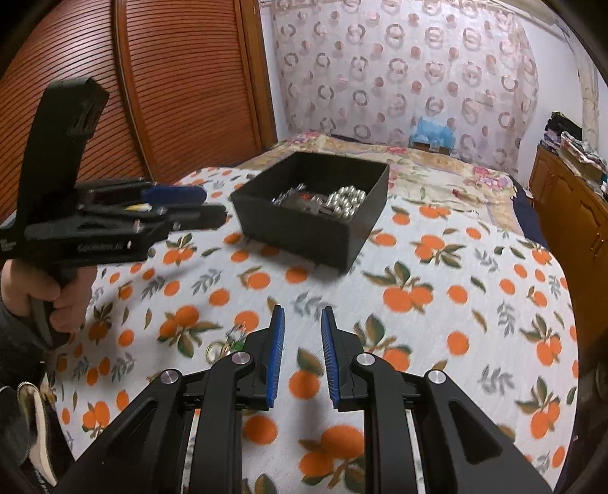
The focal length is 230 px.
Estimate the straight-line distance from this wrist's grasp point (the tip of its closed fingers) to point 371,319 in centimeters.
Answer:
6.8

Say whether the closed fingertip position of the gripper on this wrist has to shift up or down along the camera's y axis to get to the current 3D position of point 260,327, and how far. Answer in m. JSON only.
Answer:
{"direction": "down", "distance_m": 0.020}

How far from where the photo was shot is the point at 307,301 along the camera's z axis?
7.55 inches

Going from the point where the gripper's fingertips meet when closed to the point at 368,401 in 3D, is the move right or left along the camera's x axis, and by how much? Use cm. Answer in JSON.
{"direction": "right", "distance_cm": 2.1}

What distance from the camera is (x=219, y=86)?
892mm

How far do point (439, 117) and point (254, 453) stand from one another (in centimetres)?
214.7

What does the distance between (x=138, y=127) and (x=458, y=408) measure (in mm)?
1044

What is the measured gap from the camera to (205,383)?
0.223 feet

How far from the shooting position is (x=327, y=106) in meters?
1.82

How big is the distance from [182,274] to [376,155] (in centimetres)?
120.7

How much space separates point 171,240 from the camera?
27.9cm

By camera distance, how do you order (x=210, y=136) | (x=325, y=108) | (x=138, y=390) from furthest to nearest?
1. (x=325, y=108)
2. (x=210, y=136)
3. (x=138, y=390)

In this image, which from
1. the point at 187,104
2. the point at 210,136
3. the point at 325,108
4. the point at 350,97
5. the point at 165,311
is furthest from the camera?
the point at 325,108

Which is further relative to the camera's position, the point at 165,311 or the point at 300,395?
the point at 165,311

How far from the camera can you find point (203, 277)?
22.4 cm

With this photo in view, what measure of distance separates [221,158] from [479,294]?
1215 millimetres

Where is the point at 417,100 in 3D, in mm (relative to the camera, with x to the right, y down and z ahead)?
(931, -1267, 1422)

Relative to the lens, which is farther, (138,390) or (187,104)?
(187,104)

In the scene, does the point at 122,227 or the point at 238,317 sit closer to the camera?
the point at 122,227

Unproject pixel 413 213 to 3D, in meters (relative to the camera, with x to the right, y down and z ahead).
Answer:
(0.135, -0.052, 0.260)

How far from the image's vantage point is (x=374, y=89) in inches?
59.92

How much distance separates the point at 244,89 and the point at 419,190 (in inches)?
41.74

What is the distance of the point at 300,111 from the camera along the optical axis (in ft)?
6.42

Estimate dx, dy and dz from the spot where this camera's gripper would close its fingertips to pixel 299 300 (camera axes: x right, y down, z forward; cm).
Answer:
(-0.4, 0.0, 6.4)

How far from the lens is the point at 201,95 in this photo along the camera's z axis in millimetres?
831

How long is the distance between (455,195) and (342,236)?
90.8 centimetres

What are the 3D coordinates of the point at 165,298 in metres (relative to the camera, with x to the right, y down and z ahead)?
(-0.141, 0.043, 0.208)
